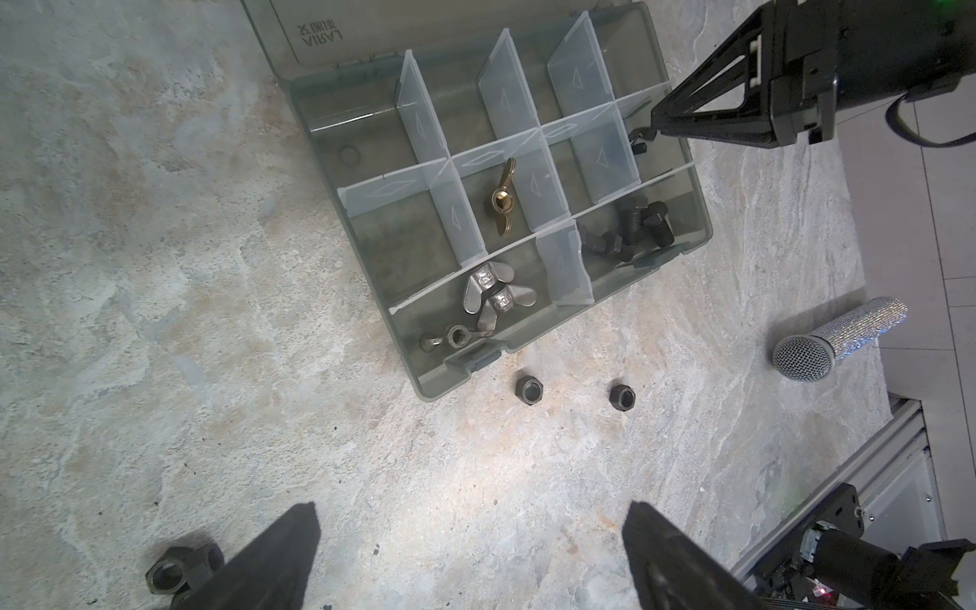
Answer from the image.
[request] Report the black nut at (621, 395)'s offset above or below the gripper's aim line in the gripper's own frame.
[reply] Move the gripper 120 mm down.
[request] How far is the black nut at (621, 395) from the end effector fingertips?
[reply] That's about 281 mm.
